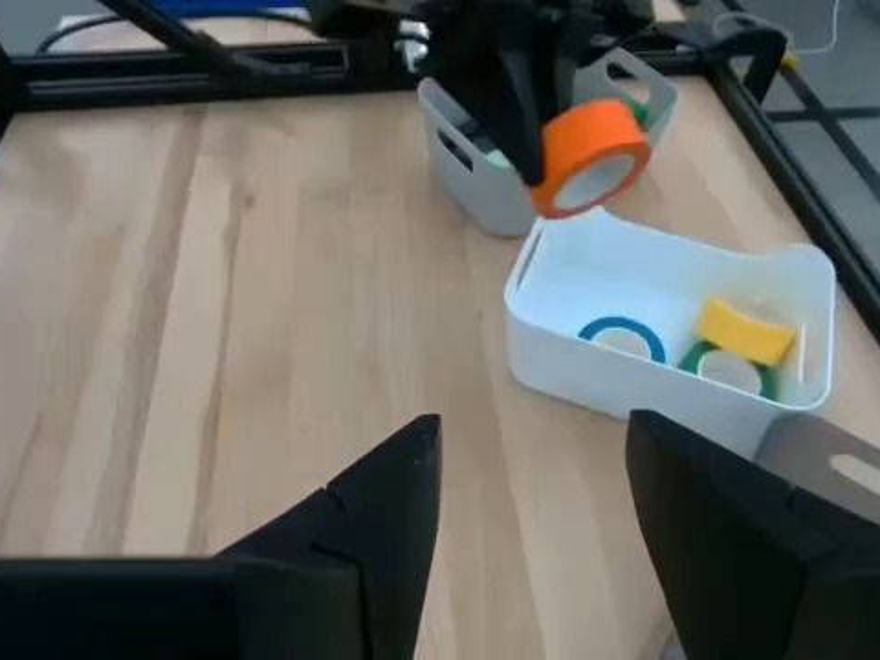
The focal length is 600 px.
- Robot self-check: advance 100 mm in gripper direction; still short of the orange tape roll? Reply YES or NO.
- YES
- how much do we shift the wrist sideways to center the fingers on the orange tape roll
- 41 mm to the right
